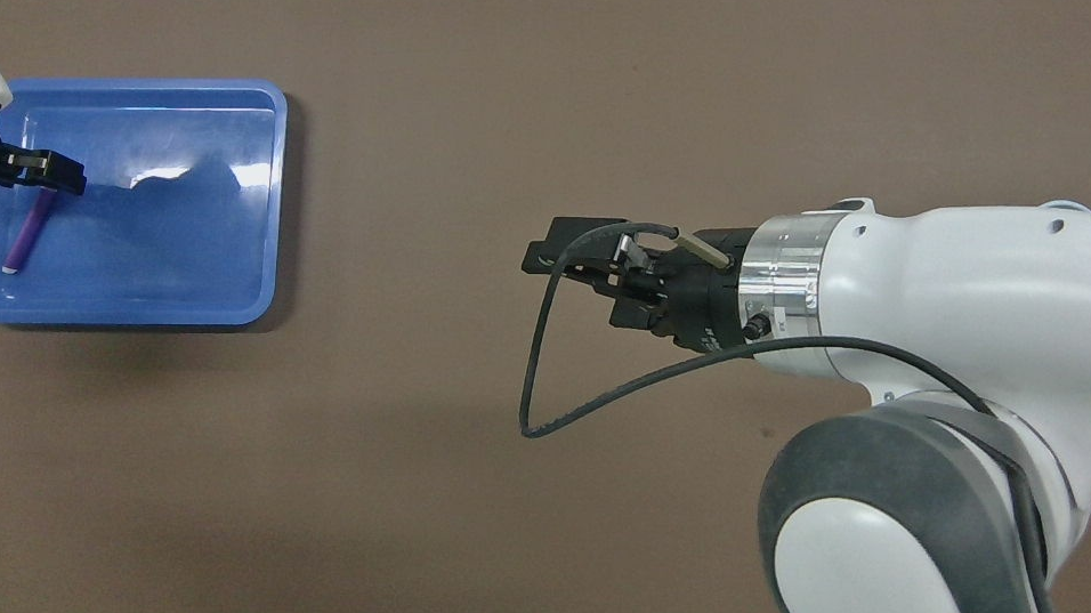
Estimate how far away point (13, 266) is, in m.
0.855
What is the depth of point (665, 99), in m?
0.900
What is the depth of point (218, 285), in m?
0.855
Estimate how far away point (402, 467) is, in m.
0.842
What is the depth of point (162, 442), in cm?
83.4
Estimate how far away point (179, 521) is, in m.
0.820
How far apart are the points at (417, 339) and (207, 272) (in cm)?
24.2
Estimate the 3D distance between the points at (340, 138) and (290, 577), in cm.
47.1
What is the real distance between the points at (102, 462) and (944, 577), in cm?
88.1
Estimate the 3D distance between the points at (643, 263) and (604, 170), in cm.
43.9
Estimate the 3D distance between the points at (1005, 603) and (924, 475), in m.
0.046
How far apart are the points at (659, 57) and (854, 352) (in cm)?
59.8
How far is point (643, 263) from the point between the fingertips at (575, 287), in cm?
10.7
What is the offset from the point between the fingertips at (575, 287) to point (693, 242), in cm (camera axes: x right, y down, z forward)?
7.6, -3.5, -9.9
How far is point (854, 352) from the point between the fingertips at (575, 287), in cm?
23.3
